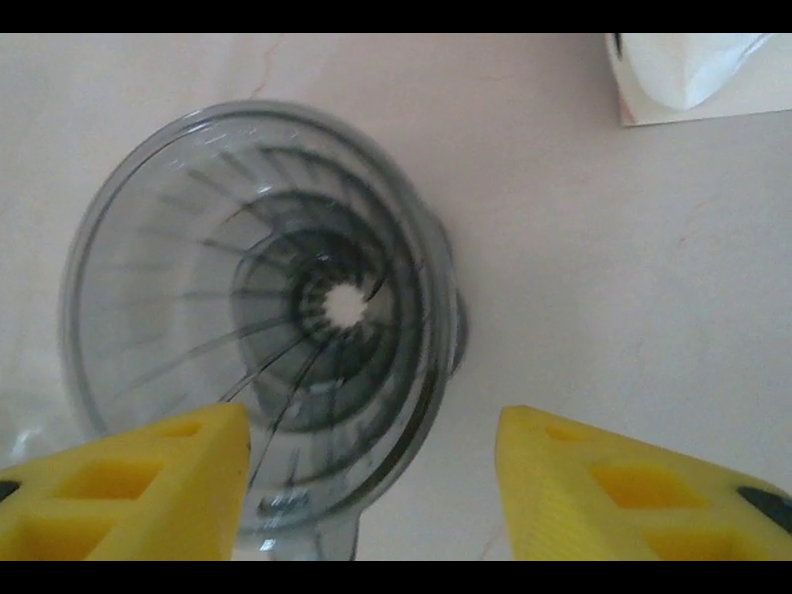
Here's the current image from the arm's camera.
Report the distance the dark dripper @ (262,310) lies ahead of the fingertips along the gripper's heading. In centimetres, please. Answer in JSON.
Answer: {"answer_cm": 8.3}
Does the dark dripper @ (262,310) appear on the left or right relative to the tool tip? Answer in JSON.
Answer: {"answer": "left"}
